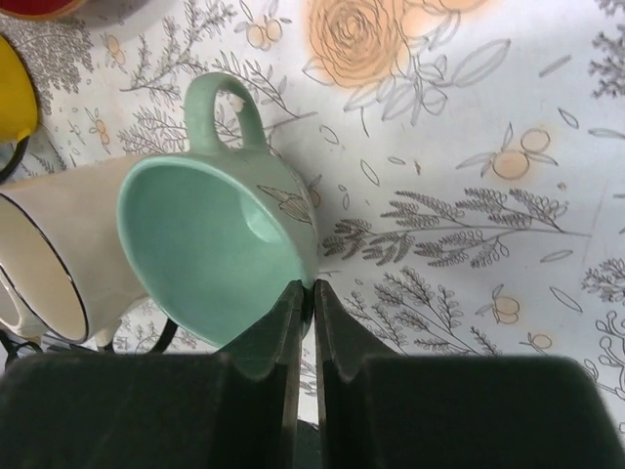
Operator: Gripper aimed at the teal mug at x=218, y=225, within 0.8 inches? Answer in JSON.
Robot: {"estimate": false}
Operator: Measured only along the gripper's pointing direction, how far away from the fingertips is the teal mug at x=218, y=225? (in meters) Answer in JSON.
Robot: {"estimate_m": 0.048}
